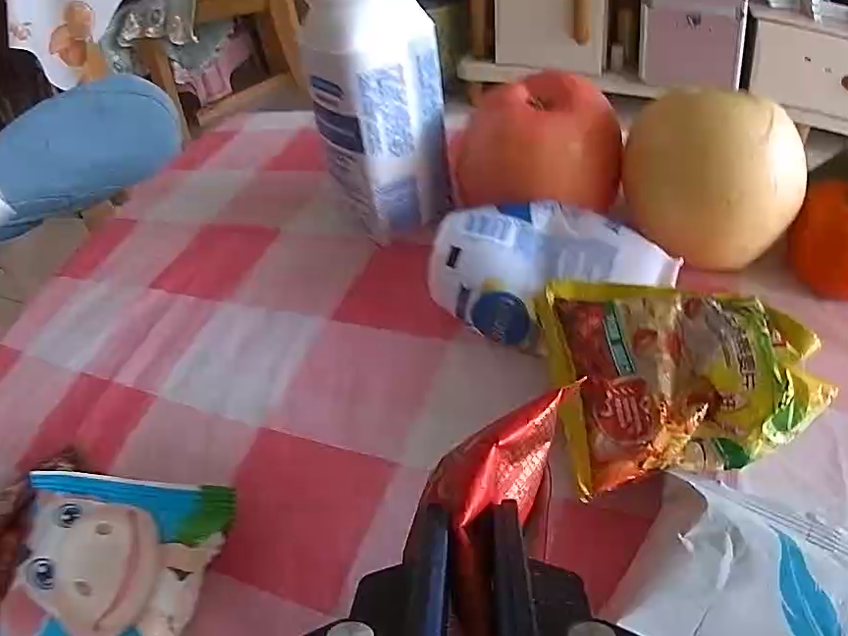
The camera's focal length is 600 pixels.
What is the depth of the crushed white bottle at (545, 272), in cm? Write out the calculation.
Real span ≈ 9.6 cm
Endpoints: (427, 281), (678, 262)
Span in the image = √((678 - 427)² + (281 - 262)²) = 252 px
Distance from the camera = focal length × real span / span in the image = 600 × 9.6 / 252 = 22.9 cm
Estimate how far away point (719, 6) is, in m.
0.953
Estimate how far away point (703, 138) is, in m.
0.206
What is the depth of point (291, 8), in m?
1.062
